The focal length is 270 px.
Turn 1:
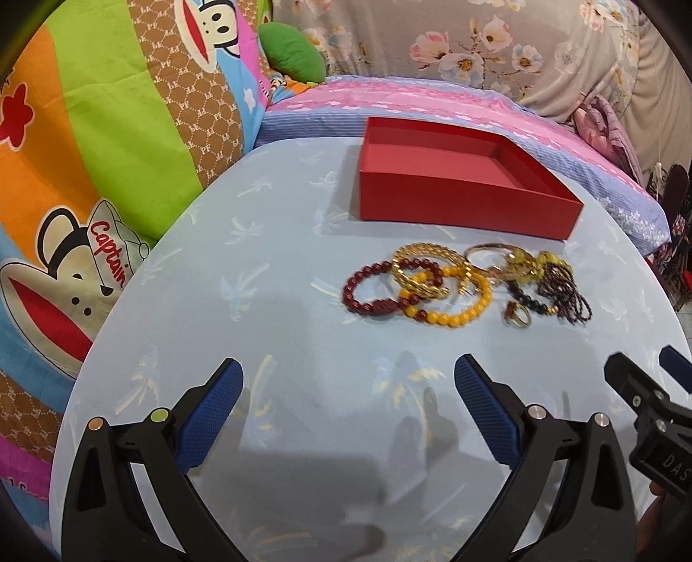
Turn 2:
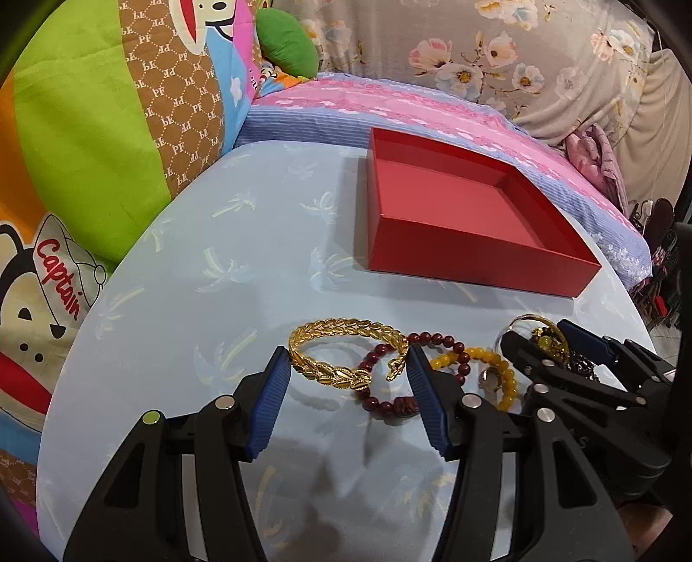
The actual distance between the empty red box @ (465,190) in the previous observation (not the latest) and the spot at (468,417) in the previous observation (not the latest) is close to 7 inches.
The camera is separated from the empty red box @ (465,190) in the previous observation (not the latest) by 8 inches.
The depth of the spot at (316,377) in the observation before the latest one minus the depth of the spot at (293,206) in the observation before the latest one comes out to -5 inches.
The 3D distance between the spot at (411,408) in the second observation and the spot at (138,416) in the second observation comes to 6 inches.
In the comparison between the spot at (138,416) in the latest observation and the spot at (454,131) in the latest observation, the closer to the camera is the spot at (138,416) in the latest observation.
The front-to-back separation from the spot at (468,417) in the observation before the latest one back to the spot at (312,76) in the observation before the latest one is 25 inches.
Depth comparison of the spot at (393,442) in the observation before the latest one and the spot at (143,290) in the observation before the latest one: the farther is the spot at (143,290) in the observation before the latest one.
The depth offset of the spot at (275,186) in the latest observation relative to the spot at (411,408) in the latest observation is 6 inches.
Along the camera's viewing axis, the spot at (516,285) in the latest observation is 8 inches out.
